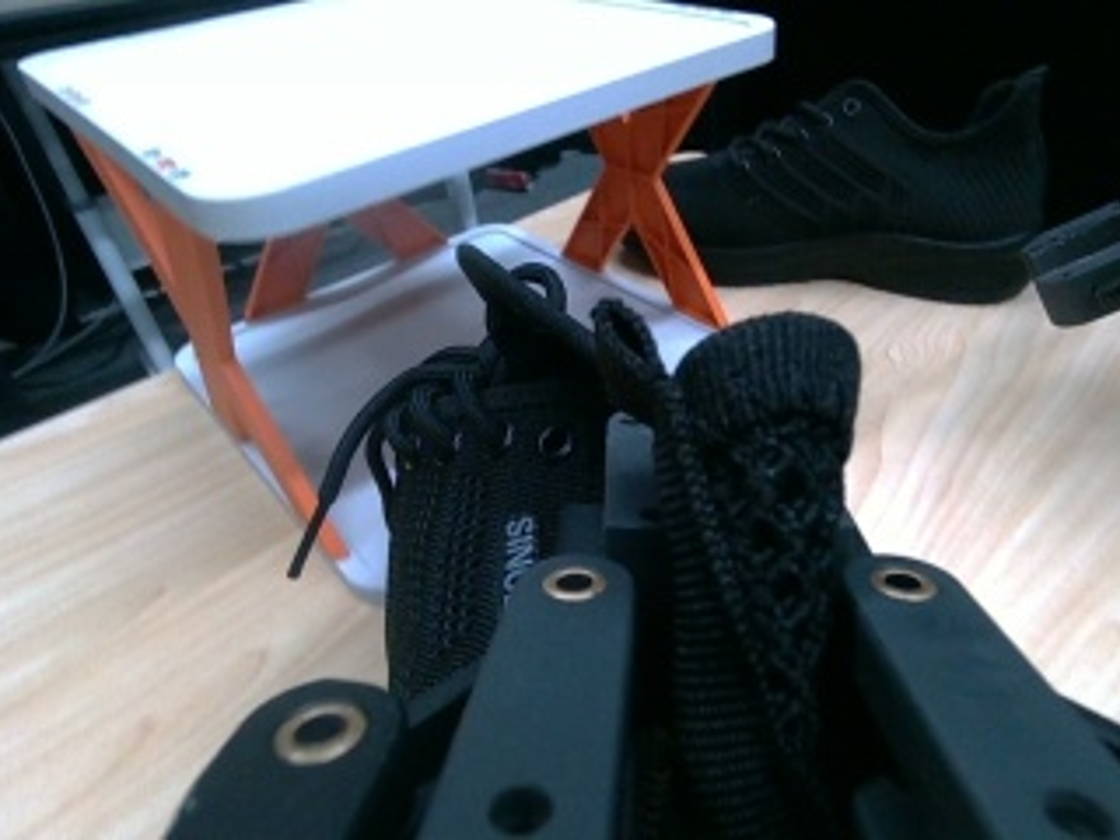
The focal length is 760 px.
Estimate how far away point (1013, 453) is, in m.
0.354
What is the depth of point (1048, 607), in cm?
28.7
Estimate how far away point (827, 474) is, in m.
0.081
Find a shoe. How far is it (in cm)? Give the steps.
Pixel: (869, 201)
Opposite edges: (852, 83), (860, 282)
Size in the image = sqrt((860 - 852)^2 + (282 - 83)^2) = 199 px
Actual size: about 11.6 cm
Depth = focal length * actual size / size in the image = 760 * 11.6 / 199 = 44.3 cm
